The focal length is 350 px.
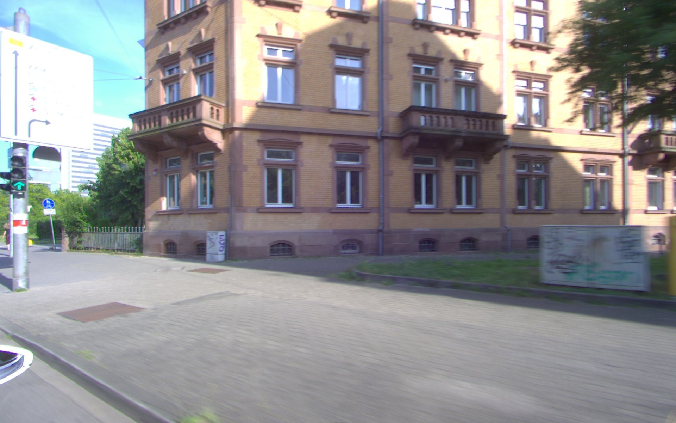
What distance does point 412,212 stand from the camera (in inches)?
550

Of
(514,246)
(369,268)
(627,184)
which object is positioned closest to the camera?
(369,268)

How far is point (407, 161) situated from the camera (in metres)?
14.0

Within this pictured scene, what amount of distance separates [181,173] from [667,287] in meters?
14.7

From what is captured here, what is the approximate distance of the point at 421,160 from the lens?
1667 centimetres

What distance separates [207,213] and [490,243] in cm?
1179

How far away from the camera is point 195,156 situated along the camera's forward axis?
44.6 ft

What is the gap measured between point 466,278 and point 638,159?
16879 millimetres

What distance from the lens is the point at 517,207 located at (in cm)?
1567

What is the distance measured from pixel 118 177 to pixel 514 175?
1473 inches

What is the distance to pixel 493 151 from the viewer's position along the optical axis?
572 inches

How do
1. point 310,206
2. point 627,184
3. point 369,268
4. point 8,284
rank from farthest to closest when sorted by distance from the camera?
point 627,184 → point 310,206 → point 8,284 → point 369,268

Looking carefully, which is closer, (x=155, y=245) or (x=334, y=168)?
(x=334, y=168)

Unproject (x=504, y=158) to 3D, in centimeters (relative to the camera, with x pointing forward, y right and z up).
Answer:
(1534, 735, 253)

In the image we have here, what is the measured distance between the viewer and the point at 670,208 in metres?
18.1

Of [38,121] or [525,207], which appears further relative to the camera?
[525,207]

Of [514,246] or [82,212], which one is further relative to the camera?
[82,212]

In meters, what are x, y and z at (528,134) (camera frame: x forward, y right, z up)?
(15.92, 8.76, 3.69)

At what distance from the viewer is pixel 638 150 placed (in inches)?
691

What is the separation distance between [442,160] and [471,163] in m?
3.15

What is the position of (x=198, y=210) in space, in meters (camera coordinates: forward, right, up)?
(13.27, -5.38, 0.29)

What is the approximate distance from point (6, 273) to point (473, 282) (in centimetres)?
1339

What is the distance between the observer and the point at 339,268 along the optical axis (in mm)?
10112
